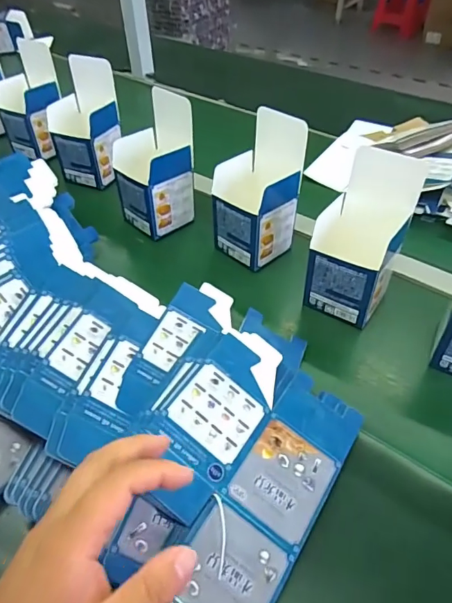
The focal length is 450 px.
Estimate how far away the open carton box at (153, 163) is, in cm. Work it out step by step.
Edge pixels: (153, 86), (155, 240)
True size ≈ 22.4 cm
Apparent size = sqrt((155 - 153)^2 + (240 - 86)^2) = 154 px
Depth = focal length * true size / apparent size = 450 * 22.4 / 154 = 65.5 cm
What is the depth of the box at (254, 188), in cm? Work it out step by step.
Edge pixels: (268, 107), (243, 265)
True size ≈ 21.4 cm
Apparent size = sqrt((268 - 243)^2 + (265 - 107)^2) = 160 px
Depth = focal length * true size / apparent size = 450 * 21.4 / 160 = 60.2 cm
